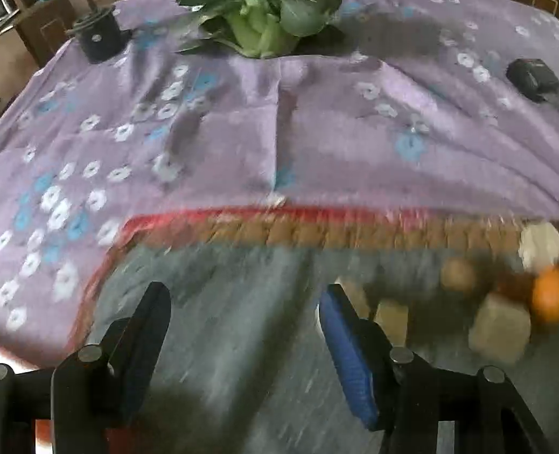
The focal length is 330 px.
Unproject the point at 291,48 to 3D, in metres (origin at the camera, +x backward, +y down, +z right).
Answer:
(-0.276, -0.164, 0.015)

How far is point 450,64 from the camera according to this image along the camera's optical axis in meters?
0.265

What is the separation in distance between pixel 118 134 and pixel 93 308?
160 mm

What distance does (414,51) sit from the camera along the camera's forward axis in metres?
0.278

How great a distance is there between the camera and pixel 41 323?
173 millimetres

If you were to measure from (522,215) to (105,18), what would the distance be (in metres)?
0.467

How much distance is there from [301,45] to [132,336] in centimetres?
29.7

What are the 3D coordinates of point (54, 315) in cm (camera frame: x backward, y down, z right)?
(-17.6, 6.1, -14.6)

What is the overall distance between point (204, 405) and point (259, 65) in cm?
26.4

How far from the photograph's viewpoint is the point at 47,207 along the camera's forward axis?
0.224 metres

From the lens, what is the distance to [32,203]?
0.753 feet

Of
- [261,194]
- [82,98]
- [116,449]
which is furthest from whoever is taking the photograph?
[82,98]

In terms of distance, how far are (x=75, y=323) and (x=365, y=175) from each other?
0.199m

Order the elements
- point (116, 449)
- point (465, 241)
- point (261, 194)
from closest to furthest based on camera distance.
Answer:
point (116, 449) < point (465, 241) < point (261, 194)

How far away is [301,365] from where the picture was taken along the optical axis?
14.9 cm

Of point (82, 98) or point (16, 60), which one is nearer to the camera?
point (82, 98)

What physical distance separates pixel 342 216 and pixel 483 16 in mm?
405

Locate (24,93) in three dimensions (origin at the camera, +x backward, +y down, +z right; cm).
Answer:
(-32.8, -18.2, -34.6)

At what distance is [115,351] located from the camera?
0.075 meters

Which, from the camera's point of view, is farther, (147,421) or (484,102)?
(484,102)

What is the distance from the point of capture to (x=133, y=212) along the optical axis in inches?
8.24

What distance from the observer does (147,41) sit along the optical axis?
0.346m

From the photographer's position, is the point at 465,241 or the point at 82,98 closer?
the point at 465,241
